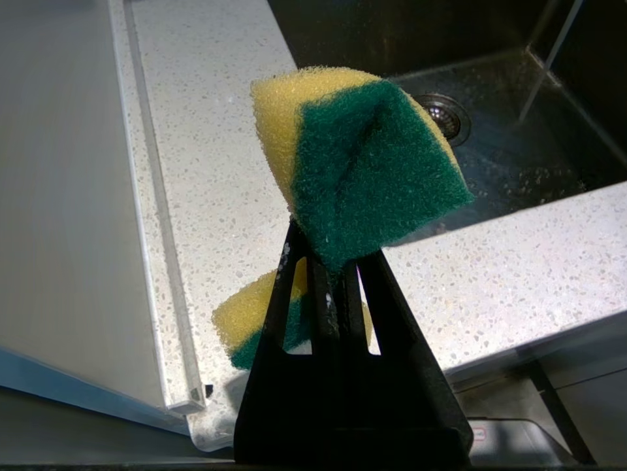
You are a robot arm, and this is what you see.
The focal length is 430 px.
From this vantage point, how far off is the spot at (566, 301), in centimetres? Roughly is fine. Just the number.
33
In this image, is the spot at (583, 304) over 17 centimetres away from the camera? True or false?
True
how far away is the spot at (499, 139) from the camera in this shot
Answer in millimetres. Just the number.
708
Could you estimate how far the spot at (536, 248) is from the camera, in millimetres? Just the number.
350
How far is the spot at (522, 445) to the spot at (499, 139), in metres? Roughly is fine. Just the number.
0.66
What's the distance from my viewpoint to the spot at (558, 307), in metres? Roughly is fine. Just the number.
0.33
